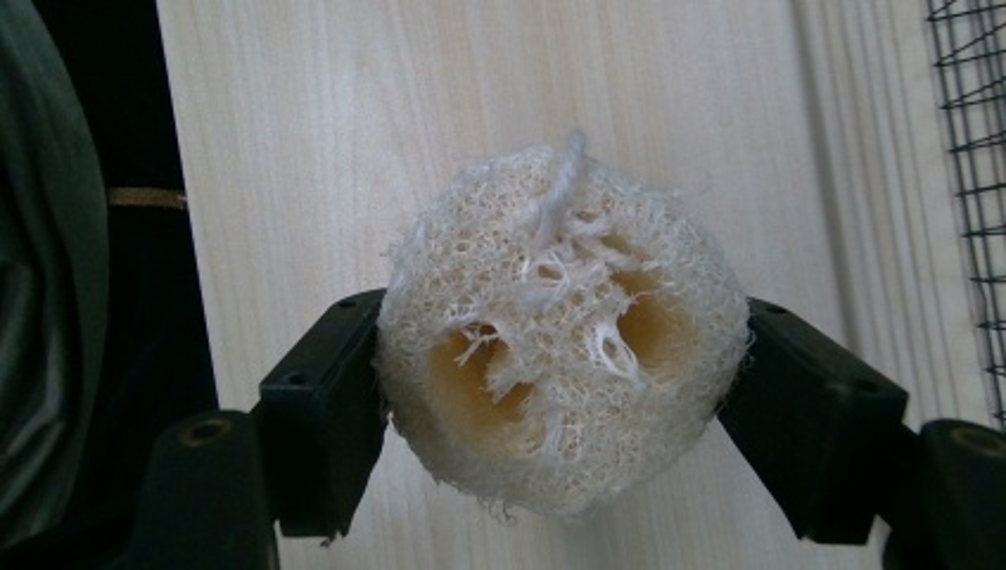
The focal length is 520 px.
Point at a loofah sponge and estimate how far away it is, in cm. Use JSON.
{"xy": [563, 319], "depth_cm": 6.7}
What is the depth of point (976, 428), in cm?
6.4
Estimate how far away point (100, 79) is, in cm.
28.5
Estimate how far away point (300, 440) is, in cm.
6.7
